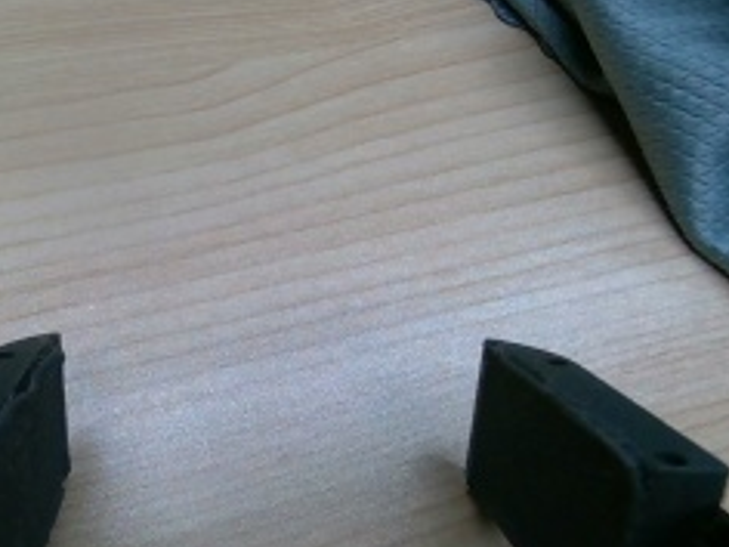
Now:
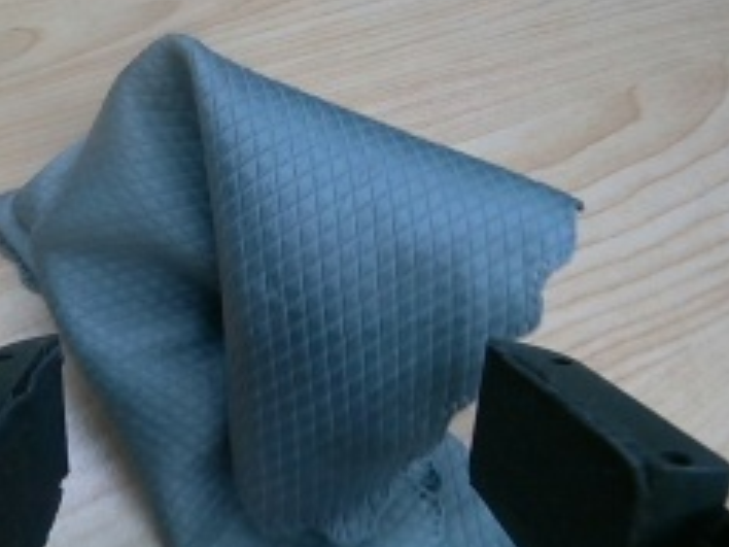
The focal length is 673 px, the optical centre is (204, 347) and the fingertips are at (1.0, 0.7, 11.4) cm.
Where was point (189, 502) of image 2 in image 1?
[713, 184]
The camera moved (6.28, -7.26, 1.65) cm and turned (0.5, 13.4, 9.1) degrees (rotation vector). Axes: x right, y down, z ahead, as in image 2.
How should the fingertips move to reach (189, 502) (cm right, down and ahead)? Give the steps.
Same point in image 1: (713, 184)
Lens distortion: small
Without the rotation = (713, 184) rotated by (-0.5, -13.4, -9.1) degrees = (473, 153)
Disparity in y = 153 - 502 = -349 px
Pixels from centre = 153 - 347 = -194 px
Depth = (focal length × move down - pixels from centre × move ahead) / disparity = (673 × (-7.26) - (-194) × 1.65) / (-349) = (-4885.98 - (-320.1)) / (-349) = -4565.88 / (-349) = 13.1 cm
Right of the camera = (x - centre x) × depth / focal length = (189 - 204) × 13.1 / 673 = -0.3 cm
Down from the camera = (y - centre y) × depth / focal length = (502 - 347) × 13.1 / 673 = 3.0 cm
From the fingertips = (right, down, depth) - fingertips = (-0.3, 3.0, 13.1) - (1.0, 0.7, 11.4) = (-1.3, 2.3, 1.7) cm
Between the fingers? no
